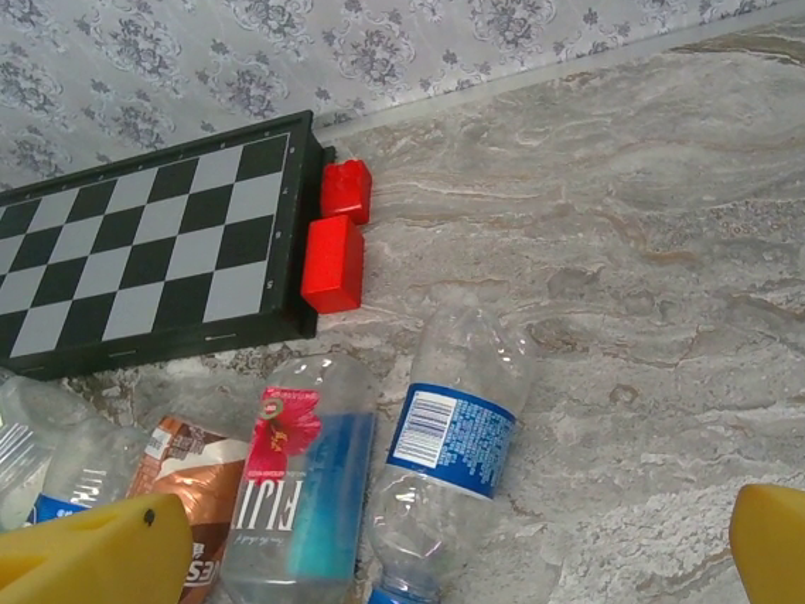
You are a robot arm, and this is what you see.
Shifting the gripper to the camera's right: is that moving closer to the pink-red label at <289, 423>?
=> no
From the camera's view, if a tape measure were pulled out from the gripper to reach the pink-red label at <289, 423>, which way would it extend, left or right?
=> left
